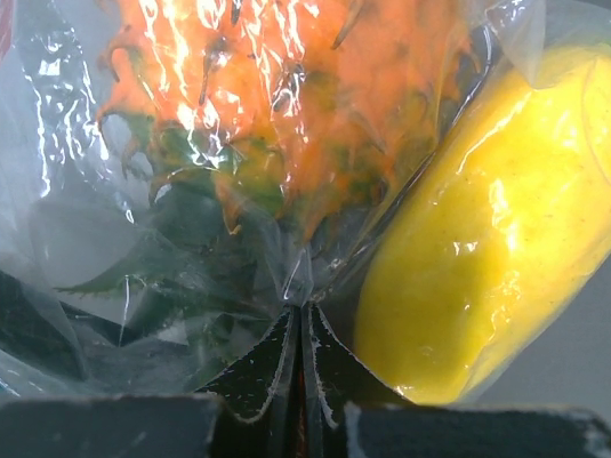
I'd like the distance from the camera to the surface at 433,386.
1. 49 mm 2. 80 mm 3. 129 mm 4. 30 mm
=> 3
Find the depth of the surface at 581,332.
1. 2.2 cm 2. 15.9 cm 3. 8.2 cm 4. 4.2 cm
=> 2
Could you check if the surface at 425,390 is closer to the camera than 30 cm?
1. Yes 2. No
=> 1
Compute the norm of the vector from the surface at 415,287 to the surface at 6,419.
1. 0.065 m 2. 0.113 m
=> 2
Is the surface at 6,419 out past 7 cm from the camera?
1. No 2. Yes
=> 1
